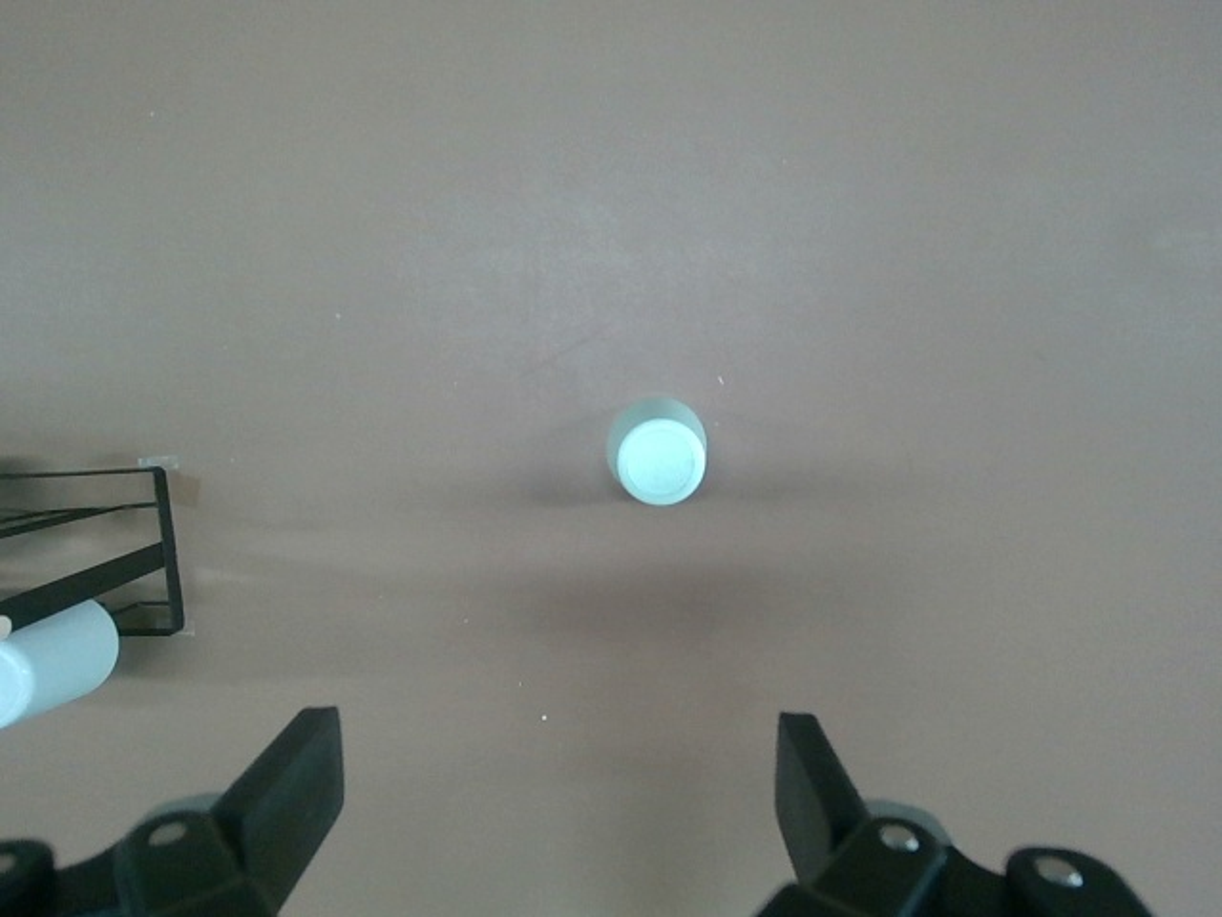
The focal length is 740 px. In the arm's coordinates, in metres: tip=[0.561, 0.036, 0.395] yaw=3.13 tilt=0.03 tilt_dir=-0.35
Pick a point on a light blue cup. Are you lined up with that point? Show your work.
Light blue cup: pixel (655, 440)
Going straight down, the gripper lands at: (609, 484)
Gap right in the picture ≈ 0.032 m
Gap up in the picture ≈ 0.040 m
Picture right, in the arm's axes = (cos(yaw), sin(yaw)) = (cos(3.13), sin(3.13)) = (-1.000, 0.012)
Picture up, in the arm's axes = (-sin(yaw), cos(yaw)) = (-0.012, -1.000)
Move = gap right * picture right + gap up * picture up = 0.032 * (-1.000, 0.012) + 0.040 * (-0.012, -1.000) = (-0.032, -0.040) m
Goal = tip + move = (0.561, 0.036) + (-0.032, -0.040) = (0.529, -0.004) m
Length of the move = sqrt((-0.032)^2 + (-0.040)^2) = 0.051 m
Lined up (within 0.02 m)? 0.051 >= 0.02, so no
